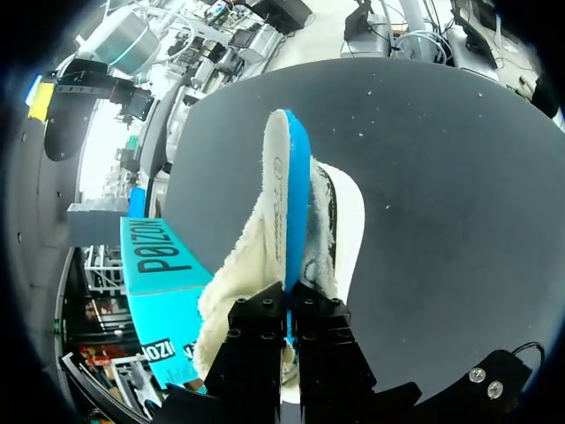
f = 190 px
The camera is separated from the surface at 341,108 by 16.8 cm.
The camera is separated from the surface at 218,118 by 32.8 cm.
The depth at the surface at 145,163 is 107.6 cm.
Of the surface at 241,223 and the surface at 223,143, the more distant from the viewpoint is the surface at 223,143.
Looking through the camera, the surface at 305,70 is about 20.0 cm away.
The camera sees the surface at 373,113 at a depth of 14.7 cm.
